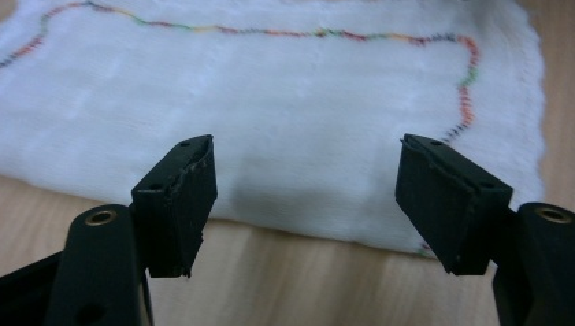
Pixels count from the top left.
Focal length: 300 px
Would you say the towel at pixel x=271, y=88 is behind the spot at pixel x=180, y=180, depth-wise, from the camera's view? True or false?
true
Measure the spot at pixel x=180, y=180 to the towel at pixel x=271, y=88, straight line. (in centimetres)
~8.8 centimetres
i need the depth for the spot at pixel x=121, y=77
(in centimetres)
~15.9 centimetres
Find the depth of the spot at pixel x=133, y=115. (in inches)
~5.8 inches
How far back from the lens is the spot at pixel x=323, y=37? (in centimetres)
~15.9 centimetres
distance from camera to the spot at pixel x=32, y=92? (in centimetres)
~15.9 centimetres
